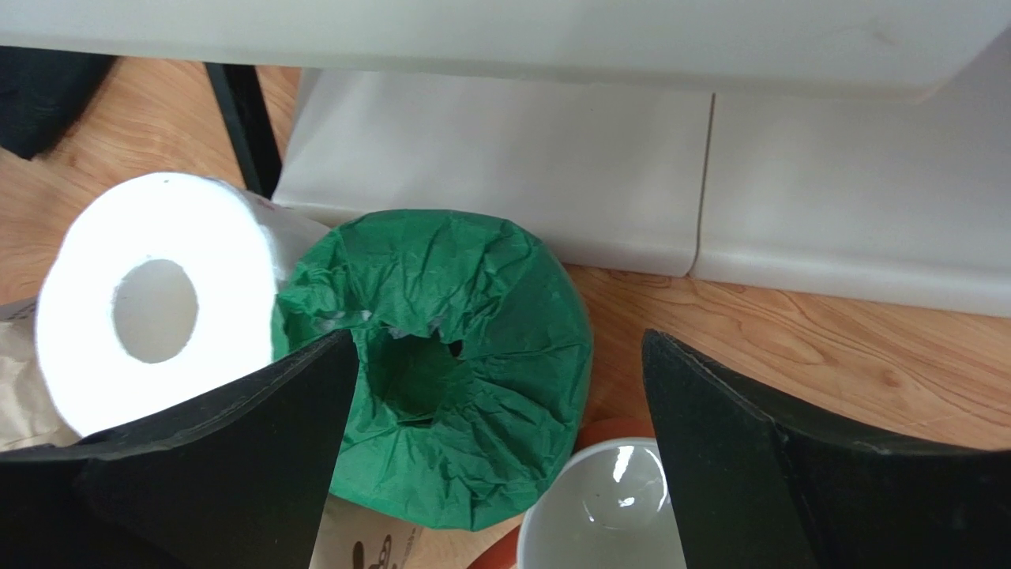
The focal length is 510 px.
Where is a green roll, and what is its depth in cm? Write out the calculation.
Position in the image: (511, 296)
Opposite edges: (412, 521), (446, 210)
Size in the image = √((446 - 412)² + (521 - 210)²) = 313 px
Real size ≈ 10.9 cm
Distance from the camera = focal length × real size / size in the image = 510 × 10.9 / 313 = 17.8 cm
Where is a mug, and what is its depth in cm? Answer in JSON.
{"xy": [611, 498], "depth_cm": 26.4}
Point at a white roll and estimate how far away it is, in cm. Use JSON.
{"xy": [213, 225], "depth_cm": 19.1}
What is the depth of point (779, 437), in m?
0.074
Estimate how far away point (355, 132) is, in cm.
28.2
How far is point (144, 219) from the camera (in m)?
0.196
